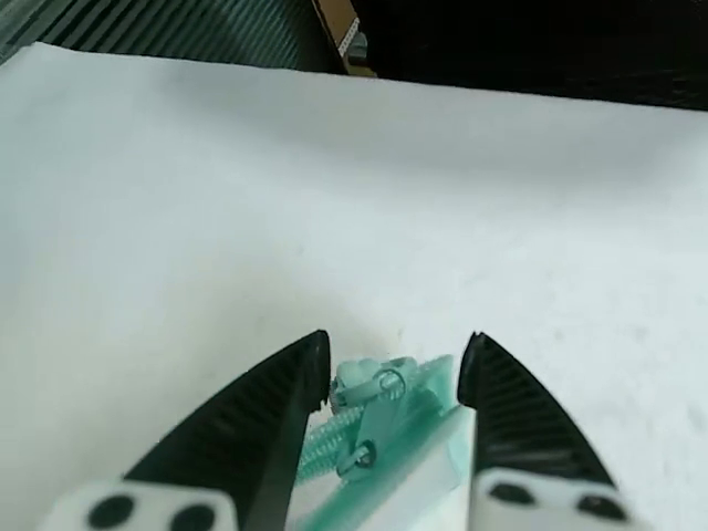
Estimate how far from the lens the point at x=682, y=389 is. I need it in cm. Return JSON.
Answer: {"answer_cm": 30.6}
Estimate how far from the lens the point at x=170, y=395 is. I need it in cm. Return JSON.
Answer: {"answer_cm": 36.8}
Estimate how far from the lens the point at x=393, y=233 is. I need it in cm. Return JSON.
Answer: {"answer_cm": 39.4}
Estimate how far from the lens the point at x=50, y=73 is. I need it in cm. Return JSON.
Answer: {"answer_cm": 57.7}
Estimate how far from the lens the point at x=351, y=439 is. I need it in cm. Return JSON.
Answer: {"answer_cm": 15.1}
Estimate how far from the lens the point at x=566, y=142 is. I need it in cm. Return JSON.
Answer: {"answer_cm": 40.2}
